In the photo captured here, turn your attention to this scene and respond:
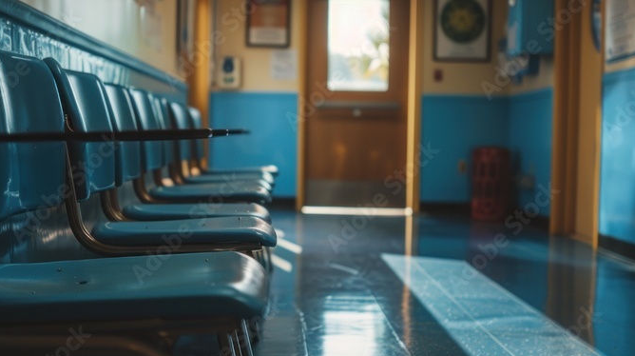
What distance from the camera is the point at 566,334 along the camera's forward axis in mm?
2471

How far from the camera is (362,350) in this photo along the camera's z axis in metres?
2.22

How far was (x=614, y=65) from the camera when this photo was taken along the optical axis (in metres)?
4.48

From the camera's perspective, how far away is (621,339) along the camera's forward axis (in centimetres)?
243

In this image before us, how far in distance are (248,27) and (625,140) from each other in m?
3.57

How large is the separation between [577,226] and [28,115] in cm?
480

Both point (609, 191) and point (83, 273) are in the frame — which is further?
point (609, 191)

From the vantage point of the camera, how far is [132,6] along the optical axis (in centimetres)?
346

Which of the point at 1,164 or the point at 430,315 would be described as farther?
the point at 430,315

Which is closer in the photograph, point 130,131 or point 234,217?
point 130,131

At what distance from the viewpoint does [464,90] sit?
6723 millimetres

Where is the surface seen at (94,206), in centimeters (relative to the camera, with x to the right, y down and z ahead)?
(-80, 10, 249)

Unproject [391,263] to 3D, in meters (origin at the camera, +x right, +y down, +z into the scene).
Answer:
(0.40, 0.46, 3.87)

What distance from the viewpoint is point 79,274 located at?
115 centimetres

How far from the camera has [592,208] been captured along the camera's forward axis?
17.0 feet

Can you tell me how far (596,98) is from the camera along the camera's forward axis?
5172 mm

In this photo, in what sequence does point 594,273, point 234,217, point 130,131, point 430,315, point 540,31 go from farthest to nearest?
point 540,31 → point 594,273 → point 430,315 → point 234,217 → point 130,131

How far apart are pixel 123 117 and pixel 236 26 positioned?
4459mm

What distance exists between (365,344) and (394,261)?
1670 millimetres

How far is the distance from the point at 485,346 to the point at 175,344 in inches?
39.3

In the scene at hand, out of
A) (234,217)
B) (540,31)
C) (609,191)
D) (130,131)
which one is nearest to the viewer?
(130,131)

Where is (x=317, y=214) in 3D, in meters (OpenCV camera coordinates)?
(-0.01, 0.33, 6.47)

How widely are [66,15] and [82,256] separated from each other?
0.81 meters
